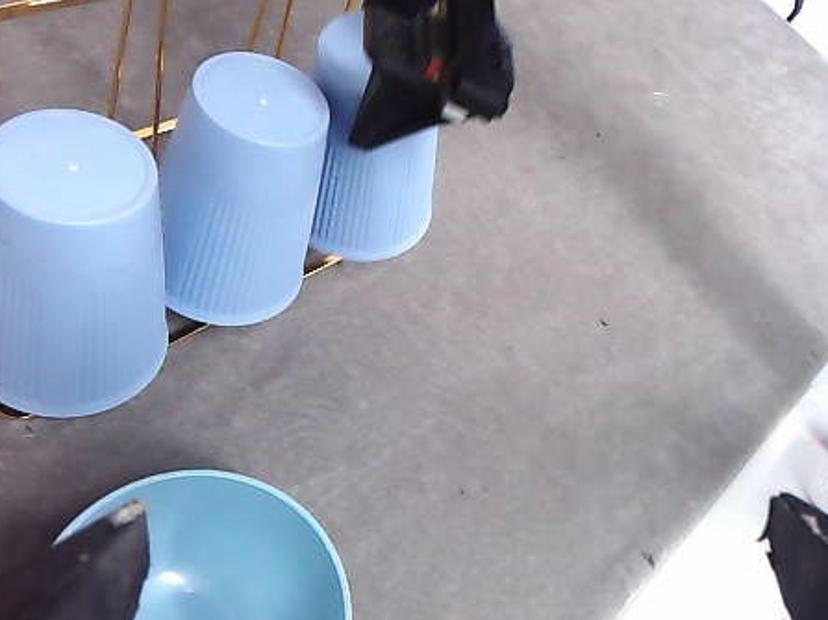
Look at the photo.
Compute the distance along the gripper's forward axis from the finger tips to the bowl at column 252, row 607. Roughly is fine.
8 in.
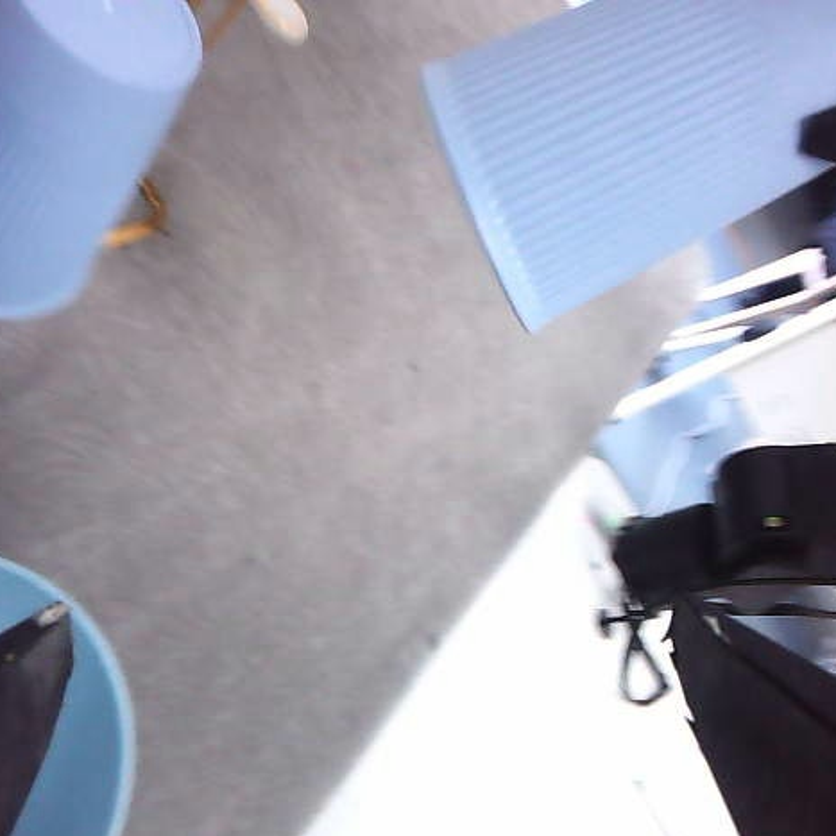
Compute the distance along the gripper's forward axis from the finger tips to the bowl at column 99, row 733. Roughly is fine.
4 in.
